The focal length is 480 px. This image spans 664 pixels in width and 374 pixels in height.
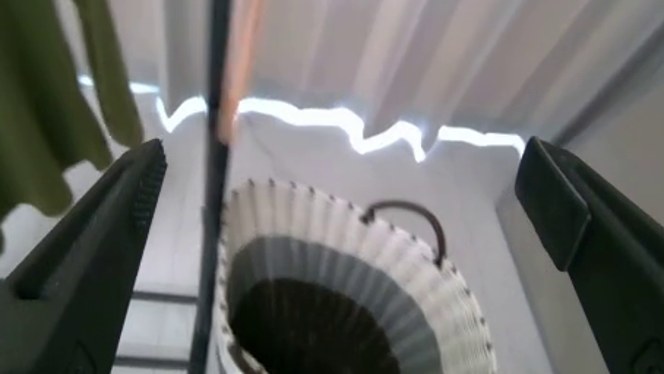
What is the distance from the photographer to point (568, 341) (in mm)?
1200

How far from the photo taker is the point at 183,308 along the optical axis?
1082 mm

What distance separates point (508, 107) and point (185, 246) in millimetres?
1037

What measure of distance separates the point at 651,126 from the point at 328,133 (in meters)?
0.84

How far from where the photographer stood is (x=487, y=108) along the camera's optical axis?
58.20 inches

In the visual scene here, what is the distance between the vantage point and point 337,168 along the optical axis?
55.85 inches

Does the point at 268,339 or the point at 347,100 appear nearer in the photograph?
the point at 268,339

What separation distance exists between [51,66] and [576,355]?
124.2 centimetres

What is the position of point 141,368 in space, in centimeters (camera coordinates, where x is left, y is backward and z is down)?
(40.4, -99.2, 38.5)

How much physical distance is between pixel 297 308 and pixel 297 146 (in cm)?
54.6

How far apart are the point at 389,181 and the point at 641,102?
66.7 cm

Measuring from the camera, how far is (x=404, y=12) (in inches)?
46.06

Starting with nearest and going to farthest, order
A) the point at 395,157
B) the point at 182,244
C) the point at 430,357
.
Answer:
the point at 430,357 → the point at 182,244 → the point at 395,157

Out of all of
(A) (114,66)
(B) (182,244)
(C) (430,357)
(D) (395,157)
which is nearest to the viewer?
(A) (114,66)

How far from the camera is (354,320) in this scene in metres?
1.03

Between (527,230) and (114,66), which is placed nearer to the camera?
(114,66)

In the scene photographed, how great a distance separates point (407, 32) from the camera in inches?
47.39

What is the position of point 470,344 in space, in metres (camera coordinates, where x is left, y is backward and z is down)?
(-0.213, -0.751, 0.243)

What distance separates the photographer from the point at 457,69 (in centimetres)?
131.2

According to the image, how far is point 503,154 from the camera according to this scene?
1623 mm

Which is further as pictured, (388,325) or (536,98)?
(536,98)

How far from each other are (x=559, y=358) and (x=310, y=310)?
2.154 ft

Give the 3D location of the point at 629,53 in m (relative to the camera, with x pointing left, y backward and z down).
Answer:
(-0.793, -1.273, -0.357)
